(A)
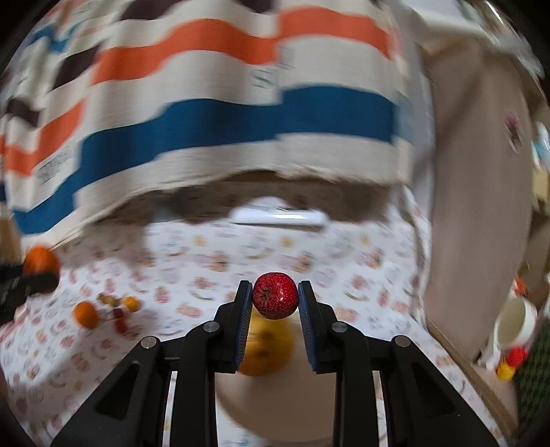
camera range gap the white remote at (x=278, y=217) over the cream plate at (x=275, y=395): 122 mm
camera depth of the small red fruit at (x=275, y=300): 110 mm
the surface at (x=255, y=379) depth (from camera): 194 mm
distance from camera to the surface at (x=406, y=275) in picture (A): 333 mm
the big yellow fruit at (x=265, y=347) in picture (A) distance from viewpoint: 178 mm
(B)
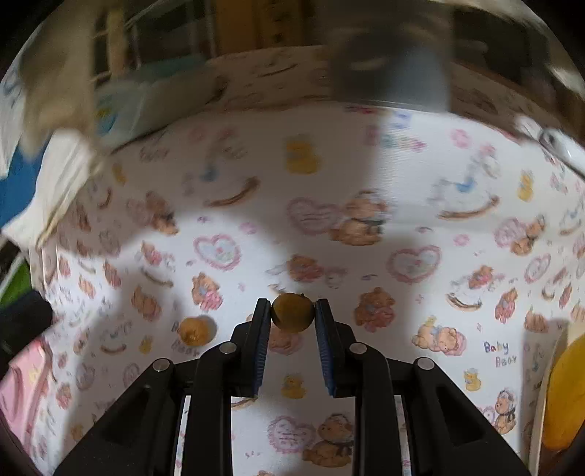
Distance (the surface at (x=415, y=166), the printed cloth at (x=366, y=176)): 24 mm
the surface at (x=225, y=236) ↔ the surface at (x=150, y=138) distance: 83 mm
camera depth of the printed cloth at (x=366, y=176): 95 mm
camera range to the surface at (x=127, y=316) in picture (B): 176 mm
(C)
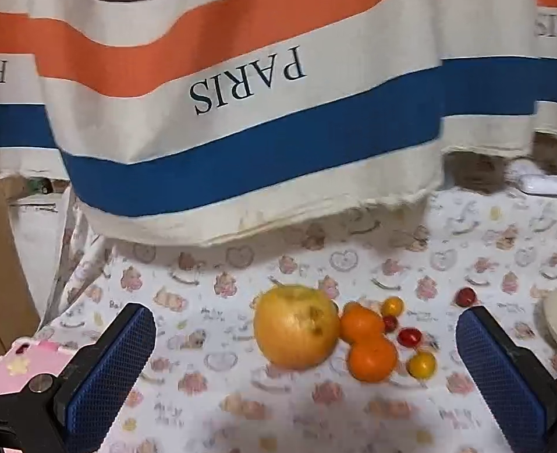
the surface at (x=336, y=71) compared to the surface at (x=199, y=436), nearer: the surface at (x=199, y=436)
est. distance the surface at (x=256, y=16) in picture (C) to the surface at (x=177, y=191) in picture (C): 199 mm
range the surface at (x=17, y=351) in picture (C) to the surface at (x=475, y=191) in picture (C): 608 mm
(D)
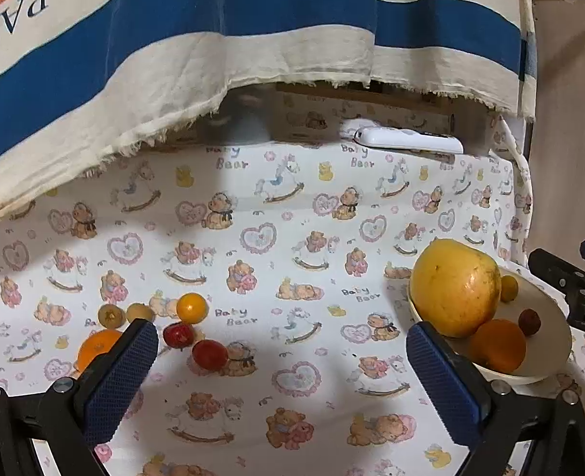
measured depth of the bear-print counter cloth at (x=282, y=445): 149 mm
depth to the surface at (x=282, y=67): 208 mm
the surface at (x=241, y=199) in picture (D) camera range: 263 mm
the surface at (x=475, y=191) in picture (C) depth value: 398 mm
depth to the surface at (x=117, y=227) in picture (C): 361 mm
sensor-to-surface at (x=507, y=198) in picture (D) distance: 402 mm
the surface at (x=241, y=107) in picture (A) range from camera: 282 mm
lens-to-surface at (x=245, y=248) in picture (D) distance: 288 mm
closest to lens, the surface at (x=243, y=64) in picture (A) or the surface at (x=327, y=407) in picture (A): the surface at (x=327, y=407) in picture (A)
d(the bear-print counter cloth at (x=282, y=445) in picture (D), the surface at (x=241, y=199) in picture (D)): 202 mm
